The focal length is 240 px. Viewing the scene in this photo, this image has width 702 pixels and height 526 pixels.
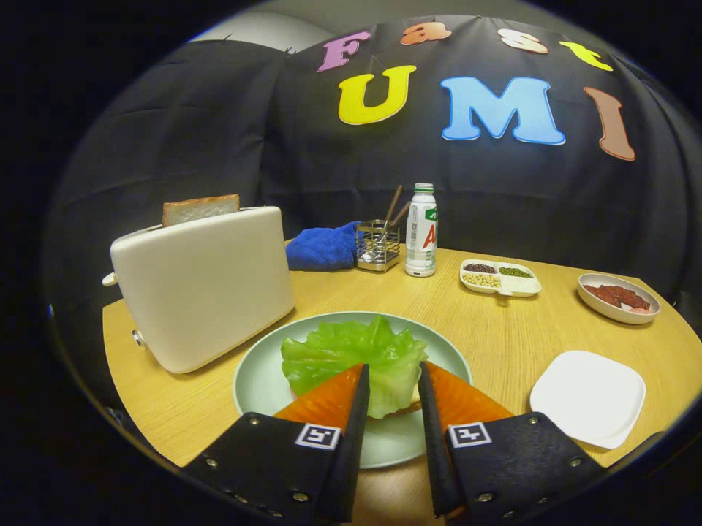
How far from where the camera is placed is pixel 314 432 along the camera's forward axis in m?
0.062

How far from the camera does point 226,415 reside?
0.151 m

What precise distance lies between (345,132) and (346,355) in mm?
824

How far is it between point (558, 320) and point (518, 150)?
517 millimetres

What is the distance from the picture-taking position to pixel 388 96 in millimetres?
604

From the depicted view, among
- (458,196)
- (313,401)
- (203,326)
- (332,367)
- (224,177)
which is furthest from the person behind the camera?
(224,177)

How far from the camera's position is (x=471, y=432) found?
0.172 feet

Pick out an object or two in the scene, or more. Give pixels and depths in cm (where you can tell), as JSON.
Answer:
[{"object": "plate", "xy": [255, 380], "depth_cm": 18.4}, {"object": "bread", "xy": [412, 408]}, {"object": "bottle", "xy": [422, 232], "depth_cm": 43.3}]

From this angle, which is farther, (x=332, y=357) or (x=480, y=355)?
(x=480, y=355)

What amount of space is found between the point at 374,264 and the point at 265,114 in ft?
3.571

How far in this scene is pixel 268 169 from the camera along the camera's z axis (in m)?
0.972

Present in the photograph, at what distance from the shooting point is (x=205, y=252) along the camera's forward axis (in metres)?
0.207

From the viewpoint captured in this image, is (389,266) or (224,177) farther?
(224,177)

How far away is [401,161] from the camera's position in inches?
25.75

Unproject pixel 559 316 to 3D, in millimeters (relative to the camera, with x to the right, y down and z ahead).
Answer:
(314, 94, 256)

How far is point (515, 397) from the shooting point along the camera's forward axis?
146 mm

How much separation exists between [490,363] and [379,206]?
0.628 m

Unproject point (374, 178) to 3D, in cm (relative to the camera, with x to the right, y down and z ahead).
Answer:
(6.5, -30.8, 71.7)
